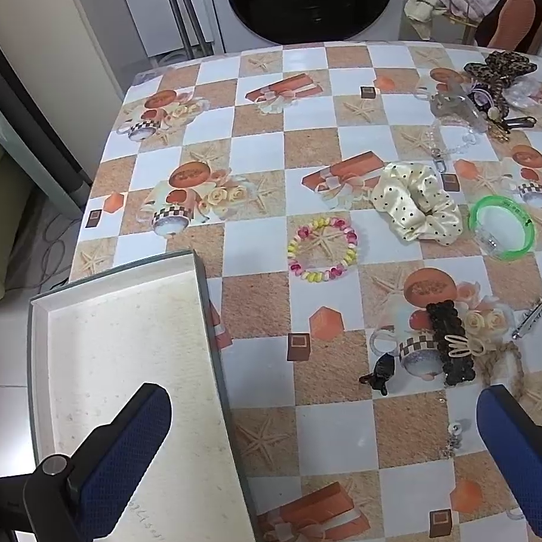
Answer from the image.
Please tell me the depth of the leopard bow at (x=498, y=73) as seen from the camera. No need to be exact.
About 0.45 m.

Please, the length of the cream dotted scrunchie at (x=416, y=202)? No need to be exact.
About 0.10 m.

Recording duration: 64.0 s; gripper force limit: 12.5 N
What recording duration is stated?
64.0 s

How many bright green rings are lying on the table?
There is one bright green ring on the table.

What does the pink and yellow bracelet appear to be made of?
It appears to be made of small beads strung together.

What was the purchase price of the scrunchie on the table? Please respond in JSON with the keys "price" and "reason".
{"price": null, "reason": "The price cannot be determined from the photo."}

